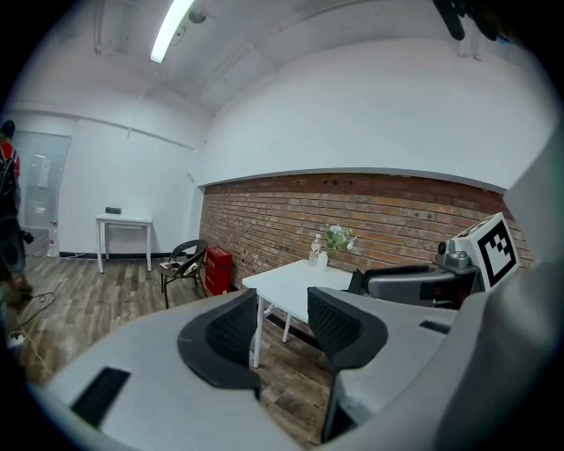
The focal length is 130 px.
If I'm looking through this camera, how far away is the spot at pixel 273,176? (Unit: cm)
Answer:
131.1 centimeters.
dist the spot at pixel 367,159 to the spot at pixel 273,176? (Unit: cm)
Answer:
87.6 centimeters.
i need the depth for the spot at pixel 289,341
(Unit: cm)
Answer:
94.3 centimeters.
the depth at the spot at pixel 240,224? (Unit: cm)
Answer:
157.5 centimeters.
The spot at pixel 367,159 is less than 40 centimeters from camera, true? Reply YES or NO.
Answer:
NO.
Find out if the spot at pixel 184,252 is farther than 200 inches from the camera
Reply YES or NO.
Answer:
NO.
